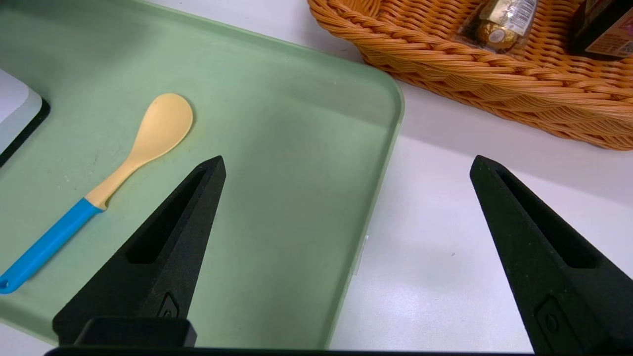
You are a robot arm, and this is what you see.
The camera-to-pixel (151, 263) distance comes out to 7.2cm.
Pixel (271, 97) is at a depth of 26.8cm.
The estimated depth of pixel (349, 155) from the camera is 25.2cm.
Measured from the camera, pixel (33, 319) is 22.4cm away.
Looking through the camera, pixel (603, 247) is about 23.3cm away.
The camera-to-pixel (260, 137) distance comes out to 25.8cm.
